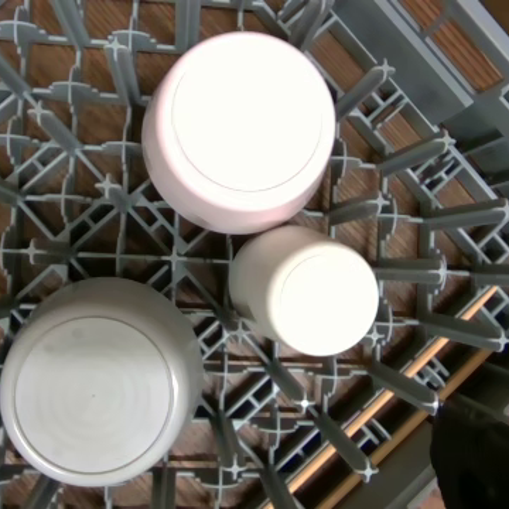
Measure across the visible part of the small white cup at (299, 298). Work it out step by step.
True size ≈ 5.5 cm
Opposite edges: (281, 340), (327, 237)
Size in the image = √((327 - 281)² + (340 - 237)²) = 113 px
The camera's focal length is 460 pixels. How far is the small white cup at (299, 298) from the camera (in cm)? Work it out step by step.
Depth = focal length × true size / size in the image = 460 × 5.5 / 113 = 22.4 cm
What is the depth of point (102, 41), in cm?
31.9
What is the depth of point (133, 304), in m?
0.251
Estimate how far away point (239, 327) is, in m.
0.317
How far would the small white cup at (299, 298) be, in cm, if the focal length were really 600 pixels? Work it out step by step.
Depth = focal length × true size / size in the image = 600 × 5.5 / 113 = 29.2 cm
